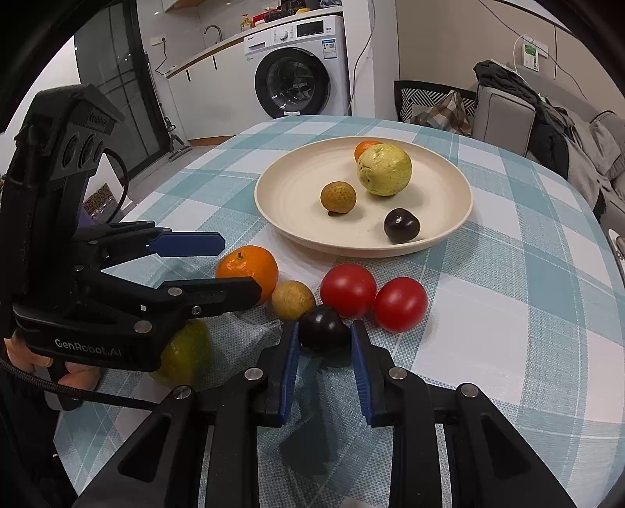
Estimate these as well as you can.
Q: Find the distance between point (x=331, y=290) and the camera.
(1) 0.126 m
(2) 0.070 m
(3) 0.038 m
(4) 0.021 m
A: 1
Q: How far into the scene is point (x=457, y=419), counting from the camera?
(1) 0.099 m
(2) 0.059 m
A: 2
Q: Please tell me the depth of point (x=311, y=150) as seen from the camera.
(1) 0.676 m
(2) 0.157 m
(3) 0.416 m
(4) 0.256 m
A: 4
